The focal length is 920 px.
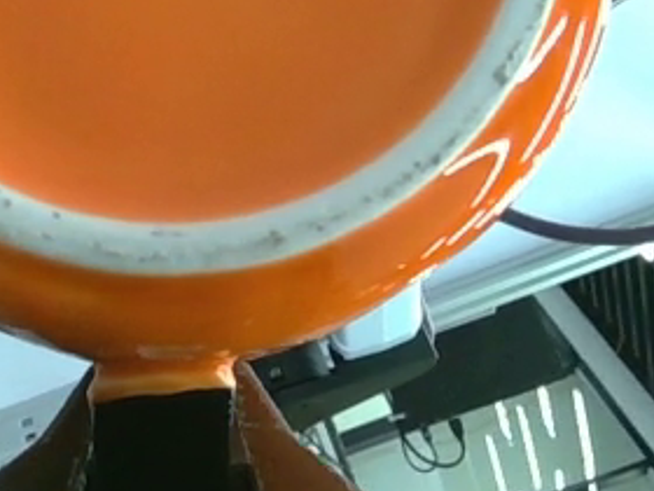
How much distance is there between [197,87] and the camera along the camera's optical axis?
0.263ft

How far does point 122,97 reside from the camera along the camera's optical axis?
80mm

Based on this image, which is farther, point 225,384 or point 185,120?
point 225,384

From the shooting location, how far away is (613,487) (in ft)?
14.949

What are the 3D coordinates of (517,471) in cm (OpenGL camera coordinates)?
(91.3, -110.5, -465.4)

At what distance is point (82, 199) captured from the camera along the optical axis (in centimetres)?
7.7

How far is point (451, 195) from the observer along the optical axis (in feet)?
0.269

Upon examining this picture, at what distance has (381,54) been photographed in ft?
0.268

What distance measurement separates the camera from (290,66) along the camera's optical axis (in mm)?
81

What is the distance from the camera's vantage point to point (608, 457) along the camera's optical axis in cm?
459.7

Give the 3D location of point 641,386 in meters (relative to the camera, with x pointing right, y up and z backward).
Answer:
(1.477, -0.677, -4.636)

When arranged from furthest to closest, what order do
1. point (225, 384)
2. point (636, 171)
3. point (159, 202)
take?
1. point (636, 171)
2. point (225, 384)
3. point (159, 202)

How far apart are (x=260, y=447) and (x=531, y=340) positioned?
1.167m

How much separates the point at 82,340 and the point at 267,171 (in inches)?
0.90

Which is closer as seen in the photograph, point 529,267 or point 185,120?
point 185,120

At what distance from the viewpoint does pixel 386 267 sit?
0.082 metres

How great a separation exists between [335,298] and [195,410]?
0.029 meters

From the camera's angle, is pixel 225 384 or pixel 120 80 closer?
pixel 120 80

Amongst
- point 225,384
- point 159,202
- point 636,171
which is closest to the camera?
point 159,202

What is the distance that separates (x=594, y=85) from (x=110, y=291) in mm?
902

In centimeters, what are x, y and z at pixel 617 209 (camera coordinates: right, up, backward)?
(30.3, 3.8, -103.2)
